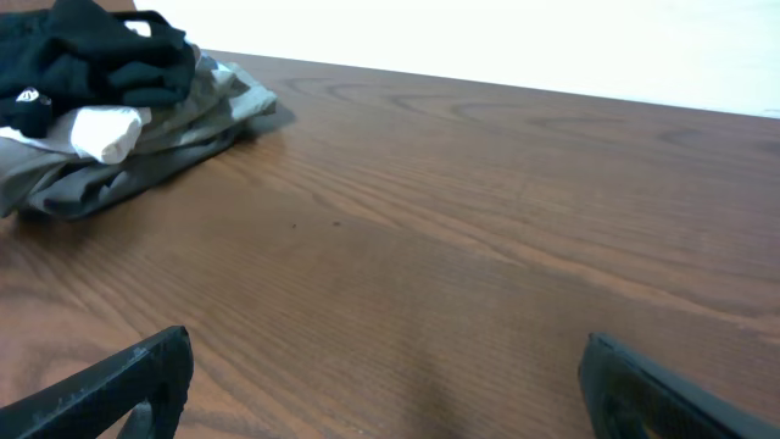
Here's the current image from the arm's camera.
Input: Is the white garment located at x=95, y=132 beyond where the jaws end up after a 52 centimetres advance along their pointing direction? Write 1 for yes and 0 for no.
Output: 0
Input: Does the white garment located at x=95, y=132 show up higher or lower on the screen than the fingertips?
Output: The white garment located at x=95, y=132 is higher in the picture.
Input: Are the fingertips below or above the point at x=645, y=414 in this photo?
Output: In the photo, the fingertips are above the point at x=645, y=414.
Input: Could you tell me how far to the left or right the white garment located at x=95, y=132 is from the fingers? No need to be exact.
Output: 27 centimetres to the left to line up with the white garment located at x=95, y=132.
